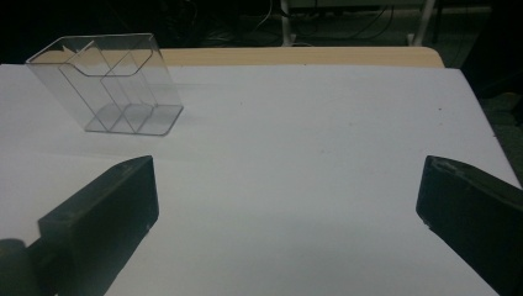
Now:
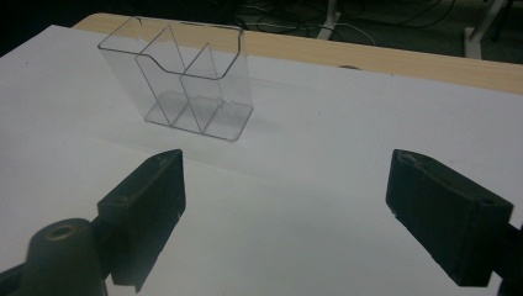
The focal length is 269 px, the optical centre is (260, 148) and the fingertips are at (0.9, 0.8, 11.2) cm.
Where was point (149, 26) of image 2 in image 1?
[76, 42]
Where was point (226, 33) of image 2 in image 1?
[144, 39]
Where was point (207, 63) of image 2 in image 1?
[128, 65]
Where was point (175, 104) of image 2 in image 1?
[112, 113]
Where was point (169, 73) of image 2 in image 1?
[90, 77]
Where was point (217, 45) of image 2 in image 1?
[137, 50]
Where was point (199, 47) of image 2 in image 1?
[123, 55]
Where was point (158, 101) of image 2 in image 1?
[96, 115]
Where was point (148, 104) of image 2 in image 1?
[87, 117]
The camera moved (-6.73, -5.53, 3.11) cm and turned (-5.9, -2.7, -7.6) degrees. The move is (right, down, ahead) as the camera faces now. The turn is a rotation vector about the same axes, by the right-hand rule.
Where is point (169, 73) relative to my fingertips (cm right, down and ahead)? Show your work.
Match in image 1: (90, 77)
Lens distortion: small
Without the rotation = (90, 77) rotated by (5.9, 2.7, 7.6) degrees = (114, 27)
Shift in x = 114 - 169 = -55 px
Pixels from centre = 114 - 260 = -146 px
Depth = (focal length * move right - pixels from centre * move ahead) / shift = (269 * (-6.73) - (-146) * 3.11) / (-55) = (-1810.37 - (-454.06)) / (-55) = -1356.31 / (-55) = 24.7 cm
Right of the camera = (x - centre x) * depth / focal length = (169 - 260) * 24.7 / 269 = -8.4 cm
Down from the camera = (y - centre y) * depth / focal length = (73 - 148) * 24.7 / 269 = -6.9 cm
Offset = (right, down, depth) - fingertips = (-8.4, -6.9, 24.7) - (0.9, 0.8, 11.2) = (-9.3, -7.7, 13.5) cm
Between the fingers? no
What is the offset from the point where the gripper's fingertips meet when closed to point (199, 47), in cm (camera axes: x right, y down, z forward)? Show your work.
Match in image 1: (123, 55)
Lens distortion: small
Without the rotation = (123, 55) rotated by (5.9, 2.7, 7.6) degrees = (148, 8)
Shift in x = 148 - 199 = -51 px
Pixels from centre = 148 - 260 = -112 px
Depth = (focal length * move right - pixels from centre * move ahead) / shift = (269 * (-6.73) - (-112) * 3.11) / (-51) = (-1810.37 - (-348.32)) / (-51) = -1462.05 / (-51) = 28.7 cm
Right of the camera = (x - centre x) * depth / focal length = (199 - 260) * 28.7 / 269 = -6.5 cm
Down from the camera = (y - centre y) * depth / focal length = (47 - 148) * 28.7 / 269 = -10.8 cm
Offset = (right, down, depth) - fingertips = (-6.5, -10.8, 28.7) - (0.9, 0.8, 11.2) = (-7.4, -11.6, 17.5) cm
Between the fingers? no
